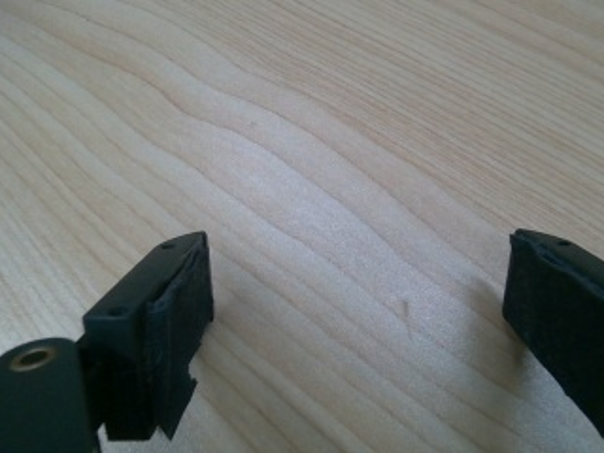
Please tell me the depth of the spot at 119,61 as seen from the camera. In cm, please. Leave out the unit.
15.4
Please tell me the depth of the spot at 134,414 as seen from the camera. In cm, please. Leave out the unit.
6.4
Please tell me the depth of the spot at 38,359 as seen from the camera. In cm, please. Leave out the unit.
6.1
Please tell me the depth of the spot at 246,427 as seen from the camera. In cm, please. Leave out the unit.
9.2
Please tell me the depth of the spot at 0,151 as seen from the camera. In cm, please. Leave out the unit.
13.4
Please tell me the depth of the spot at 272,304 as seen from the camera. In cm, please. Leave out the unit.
10.6
